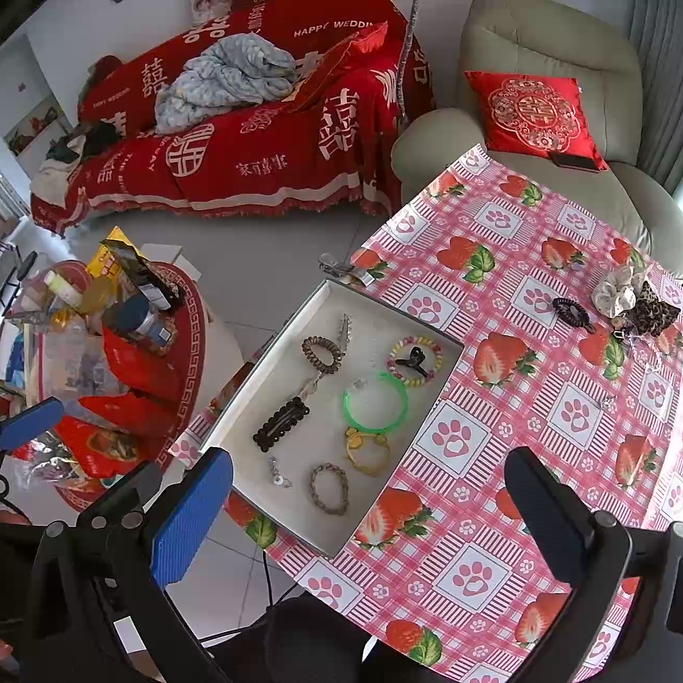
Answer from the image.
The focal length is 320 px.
The physical width of the white shallow box at pixel (313, 442) comes out to 21.3 cm.
The black beaded hair clip at pixel (290, 413) and the white shallow box at pixel (313, 442) are 4.5 cm apart.
The estimated depth of the white shallow box at pixel (313, 442) from the camera is 37.8 cm.
